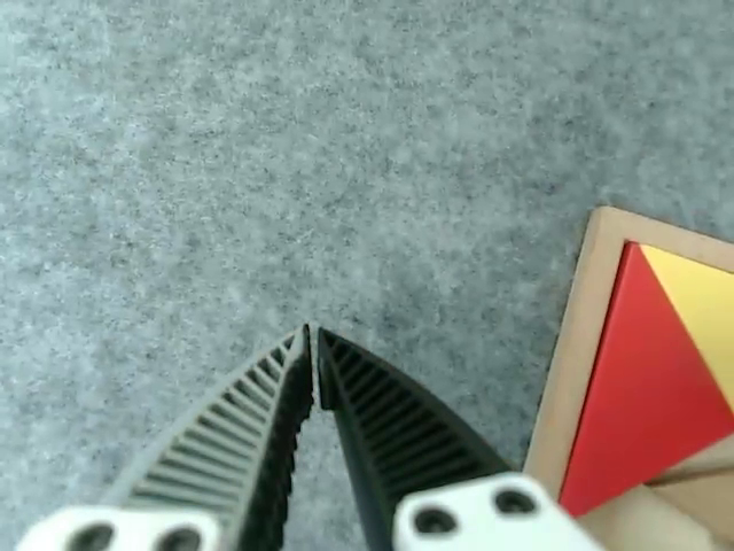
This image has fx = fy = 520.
Say the depth of the spot at column 312, row 253.
A) 0.33 m
B) 0.59 m
C) 0.18 m
D) 1.08 m
C) 0.18 m
Range to the spot at column 419, row 301?
A) 0.10 m
B) 0.34 m
C) 0.18 m
C) 0.18 m
Camera distance of the spot at column 430, row 326?
A) 0.18 m
B) 0.62 m
C) 0.41 m
D) 0.27 m
A) 0.18 m
depth from camera for the spot at column 622, row 410
A) 0.35 m
B) 1.56 m
C) 0.74 m
D) 0.17 m
D) 0.17 m
Can you tell how far the spot at column 178, row 375 is from the camera?
A) 0.17 m
B) 0.68 m
C) 0.34 m
D) 0.09 m
A) 0.17 m
What's the camera's distance to the spot at column 431, row 224?
A) 0.09 m
B) 0.39 m
C) 0.18 m
C) 0.18 m
Report the depth value at the spot at column 498, row 309.
A) 0.12 m
B) 0.28 m
C) 0.18 m
C) 0.18 m
